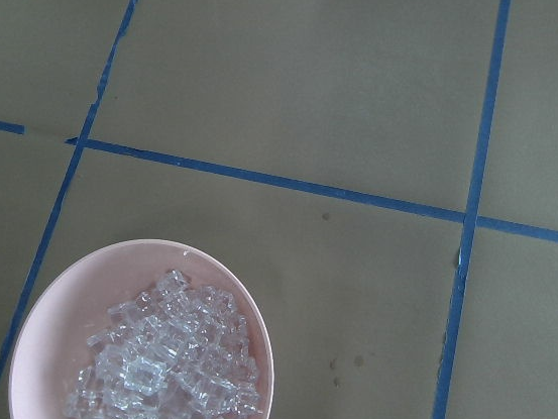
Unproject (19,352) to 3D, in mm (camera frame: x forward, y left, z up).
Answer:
(355, 201, -111)

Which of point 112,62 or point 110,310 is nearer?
point 110,310

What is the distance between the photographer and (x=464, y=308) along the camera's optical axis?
0.42 metres

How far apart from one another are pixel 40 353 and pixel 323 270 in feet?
0.83

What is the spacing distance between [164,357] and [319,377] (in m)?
0.14

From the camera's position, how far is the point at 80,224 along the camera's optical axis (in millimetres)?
477

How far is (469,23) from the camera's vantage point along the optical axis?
0.49 metres

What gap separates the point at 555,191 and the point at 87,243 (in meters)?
0.46

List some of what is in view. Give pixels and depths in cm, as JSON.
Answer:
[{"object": "ice", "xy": [169, 371], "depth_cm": 38.6}]

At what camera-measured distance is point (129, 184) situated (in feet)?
1.59

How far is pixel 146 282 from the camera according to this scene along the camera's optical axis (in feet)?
1.37

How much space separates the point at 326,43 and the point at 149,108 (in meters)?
0.20

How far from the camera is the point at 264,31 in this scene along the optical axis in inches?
20.20

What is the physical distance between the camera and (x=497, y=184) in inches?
17.55

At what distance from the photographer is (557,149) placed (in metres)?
0.45

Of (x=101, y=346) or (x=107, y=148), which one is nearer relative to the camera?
(x=101, y=346)

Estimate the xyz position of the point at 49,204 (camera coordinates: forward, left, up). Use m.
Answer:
(0.487, 0.242, 0.005)
